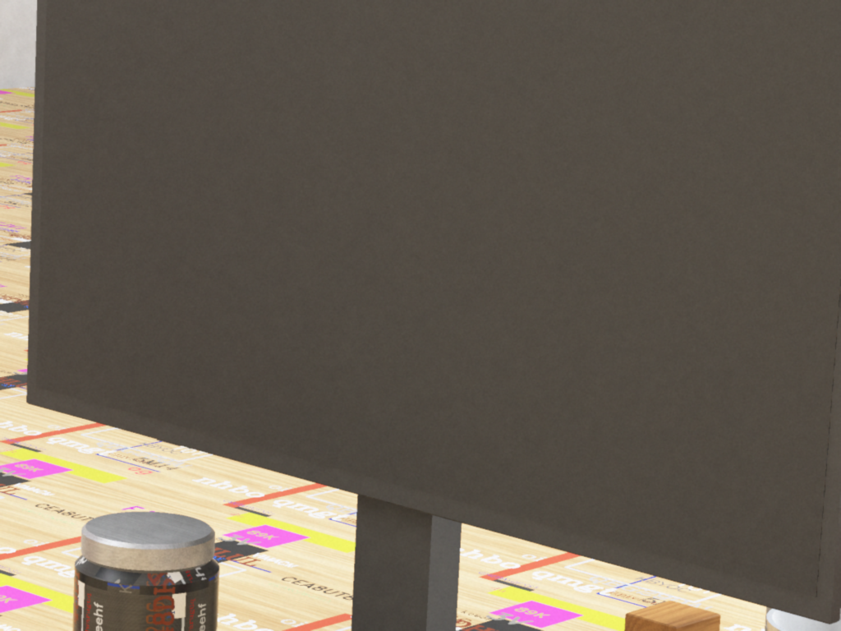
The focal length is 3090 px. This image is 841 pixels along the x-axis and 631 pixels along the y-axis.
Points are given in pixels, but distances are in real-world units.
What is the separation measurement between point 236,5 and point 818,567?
468 millimetres

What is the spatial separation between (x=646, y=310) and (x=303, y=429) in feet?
0.832

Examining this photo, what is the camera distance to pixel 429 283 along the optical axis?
1.631m

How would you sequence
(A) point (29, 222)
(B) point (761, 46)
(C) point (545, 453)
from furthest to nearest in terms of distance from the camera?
(A) point (29, 222)
(C) point (545, 453)
(B) point (761, 46)

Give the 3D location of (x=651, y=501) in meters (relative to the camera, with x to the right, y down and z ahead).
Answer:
(0.116, 0.093, 1.547)

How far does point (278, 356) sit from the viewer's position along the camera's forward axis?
1.712 meters

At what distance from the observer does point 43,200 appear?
1829 mm

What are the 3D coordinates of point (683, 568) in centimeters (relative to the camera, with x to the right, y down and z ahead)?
(13.1, 12.6, 153.9)

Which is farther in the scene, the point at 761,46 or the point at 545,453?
the point at 545,453

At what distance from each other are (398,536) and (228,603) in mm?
298

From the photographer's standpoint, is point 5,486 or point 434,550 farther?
point 5,486

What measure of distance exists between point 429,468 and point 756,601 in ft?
0.710

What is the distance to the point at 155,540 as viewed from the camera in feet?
5.100

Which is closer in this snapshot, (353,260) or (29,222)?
(353,260)

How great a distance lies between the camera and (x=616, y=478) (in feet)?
5.121

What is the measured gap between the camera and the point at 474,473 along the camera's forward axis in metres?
1.625

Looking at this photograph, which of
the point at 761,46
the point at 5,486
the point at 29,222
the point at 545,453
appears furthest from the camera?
the point at 29,222

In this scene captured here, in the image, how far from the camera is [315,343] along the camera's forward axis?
169.2cm

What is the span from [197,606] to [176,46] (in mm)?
349

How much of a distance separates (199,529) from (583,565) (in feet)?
1.810

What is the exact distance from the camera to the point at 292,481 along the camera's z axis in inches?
89.18

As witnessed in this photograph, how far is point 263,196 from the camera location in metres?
1.706

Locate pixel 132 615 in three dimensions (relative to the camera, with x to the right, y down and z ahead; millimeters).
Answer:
(-144, 151, 1548)
